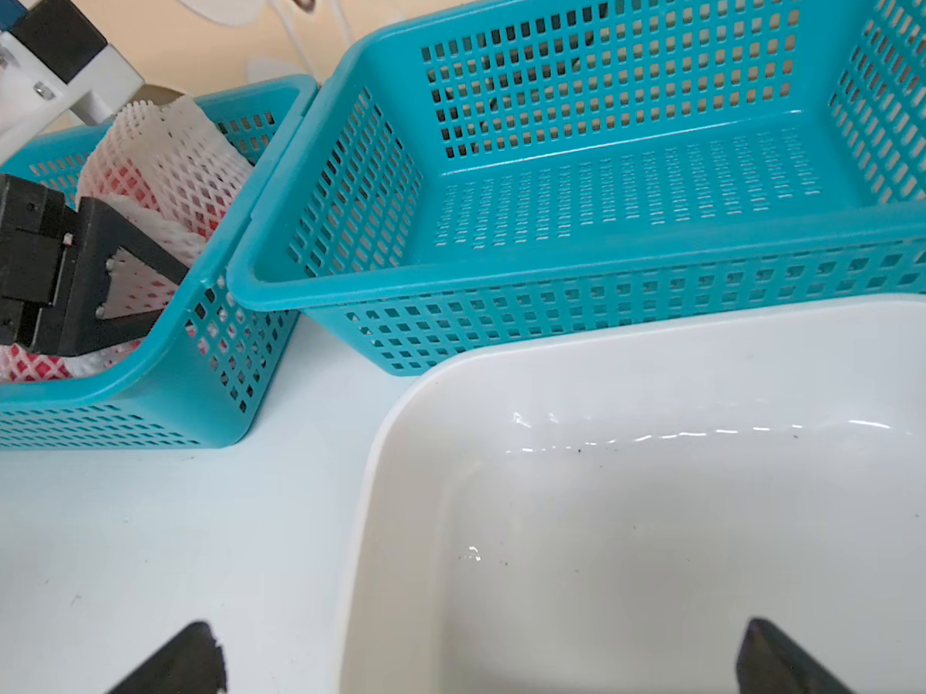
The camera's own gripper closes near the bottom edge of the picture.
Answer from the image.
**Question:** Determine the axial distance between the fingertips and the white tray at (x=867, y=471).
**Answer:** 11.3 centimeters

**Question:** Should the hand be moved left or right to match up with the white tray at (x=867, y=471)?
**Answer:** Right

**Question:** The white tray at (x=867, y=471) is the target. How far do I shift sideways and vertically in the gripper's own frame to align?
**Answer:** Right 16.5 centimeters and down 4.8 centimeters

